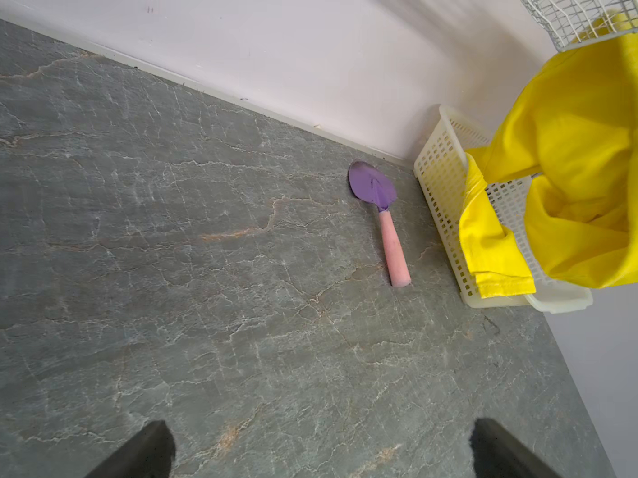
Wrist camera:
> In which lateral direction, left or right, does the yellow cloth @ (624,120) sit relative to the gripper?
right
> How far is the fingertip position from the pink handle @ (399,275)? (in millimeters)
332 mm
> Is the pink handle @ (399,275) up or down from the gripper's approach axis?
down
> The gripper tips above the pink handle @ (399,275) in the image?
no
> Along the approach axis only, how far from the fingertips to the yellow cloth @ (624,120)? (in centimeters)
28.8 cm
